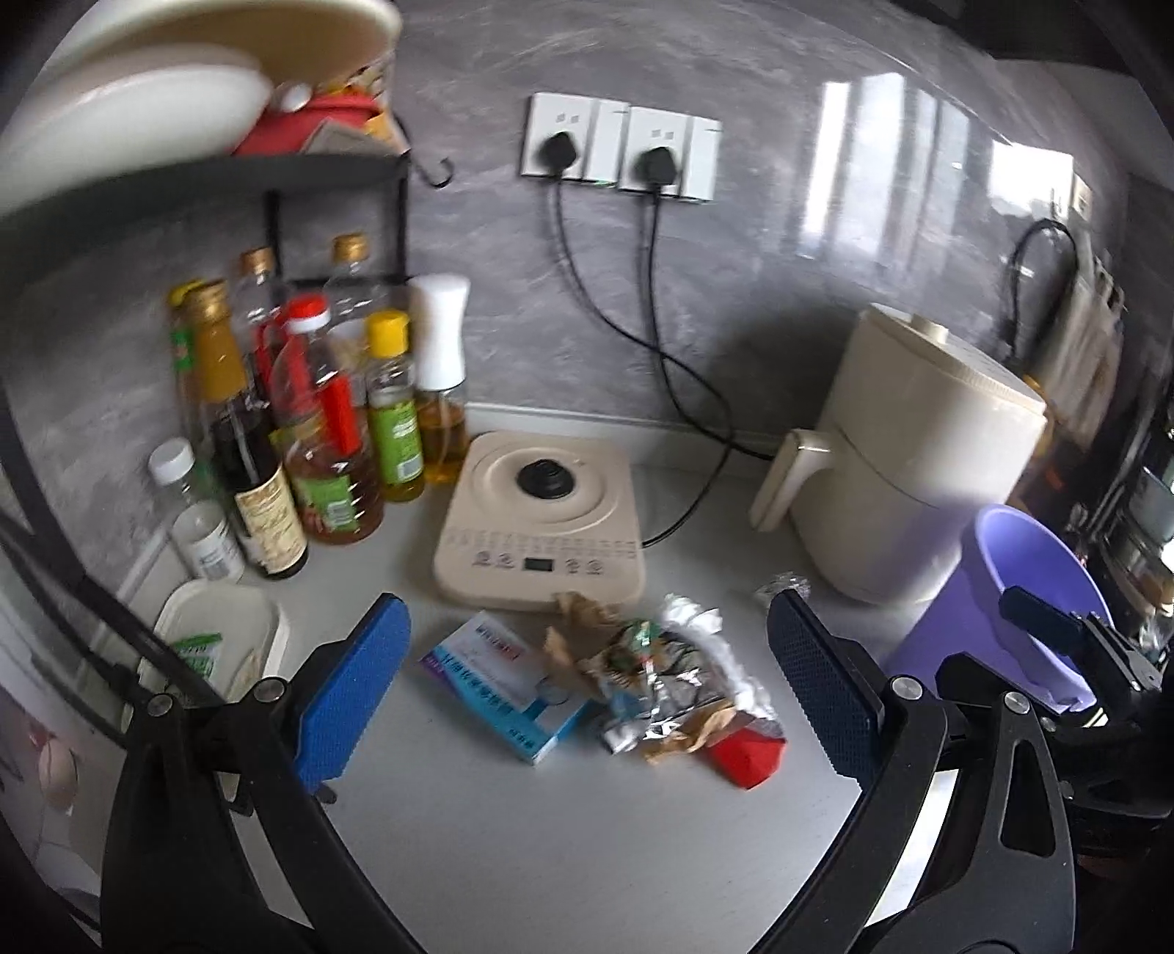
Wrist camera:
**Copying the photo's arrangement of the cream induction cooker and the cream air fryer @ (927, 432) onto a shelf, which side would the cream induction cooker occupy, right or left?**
left

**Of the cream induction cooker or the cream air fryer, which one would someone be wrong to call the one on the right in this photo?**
the cream induction cooker

